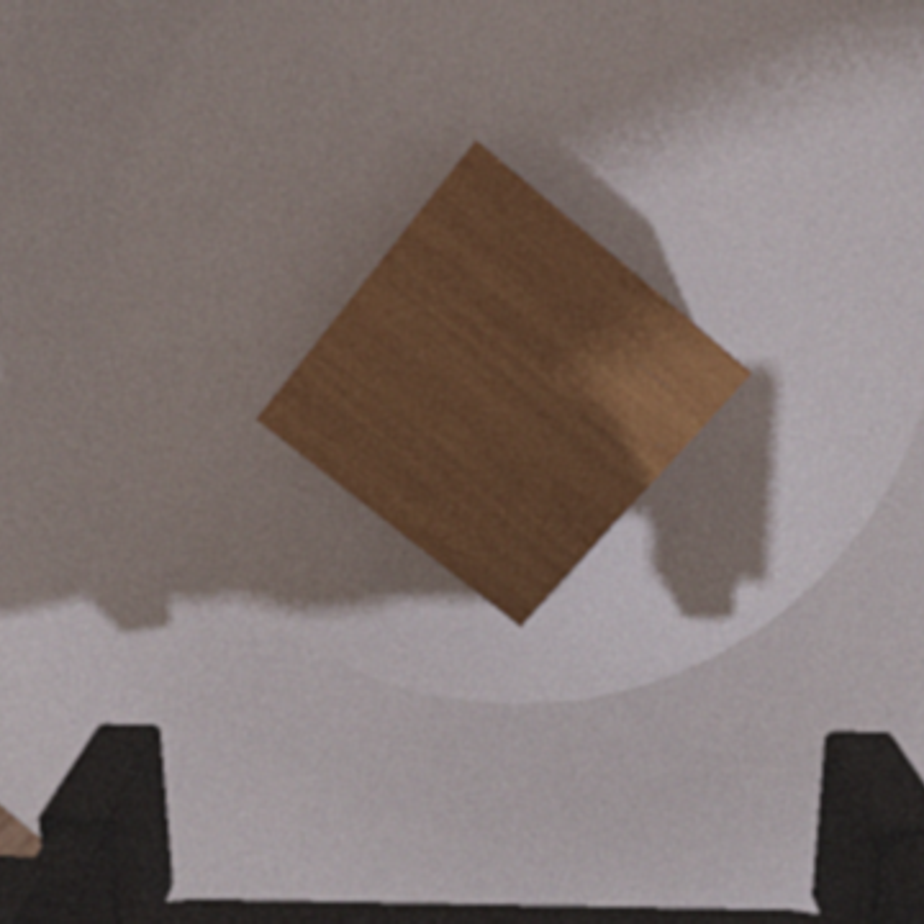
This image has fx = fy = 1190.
- Homework: in the wrist camera image, how far above or below the gripper axis is the cube at (501,386) (inches)?
- Up 2.3 inches.
- How much further along its pointing direction must the tool tip go to reach the level of the plate at (799,573) (inches)?
- 2.4 inches.
- how much do we shift the wrist sideways to center the fingers on the spot at pixel (50,786)
Answer in inches.
- Left 3.2 inches.
- What is the two-direction offset between the gripper axis and the plate at (799,573) (inches)?
- Right 2.3 inches / up 0.5 inches.
- Work out how the tool tip must move in its own frame to touch the spot at pixel (563,345). Answer in inches.
- Right 0.4 inches / up 2.5 inches / forward 0.5 inches.
- If we only count the gripper's forward direction, how far is the cube at (501,386) from the fingertips (inches)?
- 0.5 inches.
